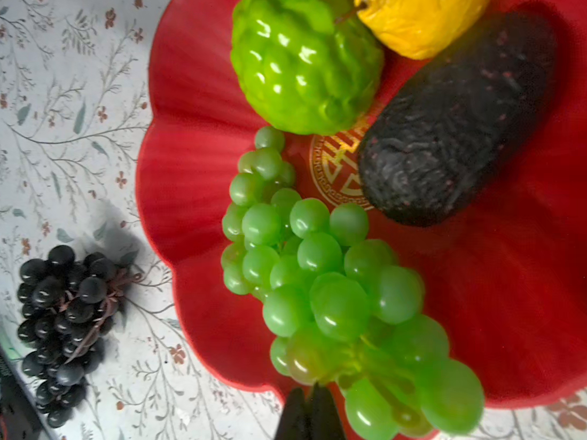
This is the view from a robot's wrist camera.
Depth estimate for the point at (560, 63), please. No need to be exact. Approx. 13 centimetres
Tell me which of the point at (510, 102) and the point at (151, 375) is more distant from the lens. The point at (151, 375)
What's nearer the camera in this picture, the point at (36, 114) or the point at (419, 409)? The point at (419, 409)
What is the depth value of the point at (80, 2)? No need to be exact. Approx. 34 centimetres
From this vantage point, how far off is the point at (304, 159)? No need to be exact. Approx. 22 centimetres
